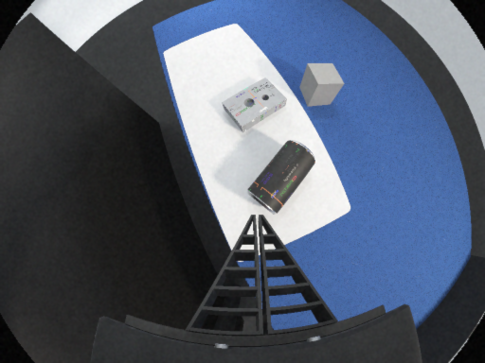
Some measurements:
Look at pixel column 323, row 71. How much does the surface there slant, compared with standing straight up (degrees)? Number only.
90

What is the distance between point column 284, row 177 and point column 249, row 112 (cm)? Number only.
15

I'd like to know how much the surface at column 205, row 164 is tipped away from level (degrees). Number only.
0

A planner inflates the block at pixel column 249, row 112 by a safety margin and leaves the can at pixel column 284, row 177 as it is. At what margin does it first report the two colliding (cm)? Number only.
7

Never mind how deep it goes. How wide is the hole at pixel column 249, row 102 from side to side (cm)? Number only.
2

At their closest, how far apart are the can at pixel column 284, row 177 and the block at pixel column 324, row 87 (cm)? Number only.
12

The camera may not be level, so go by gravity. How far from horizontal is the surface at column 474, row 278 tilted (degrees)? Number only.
90

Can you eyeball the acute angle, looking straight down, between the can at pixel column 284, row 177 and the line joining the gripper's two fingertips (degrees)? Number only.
51

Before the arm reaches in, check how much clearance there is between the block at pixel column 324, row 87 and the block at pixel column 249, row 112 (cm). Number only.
5

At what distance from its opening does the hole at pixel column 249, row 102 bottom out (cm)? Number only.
1

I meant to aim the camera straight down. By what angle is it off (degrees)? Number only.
8

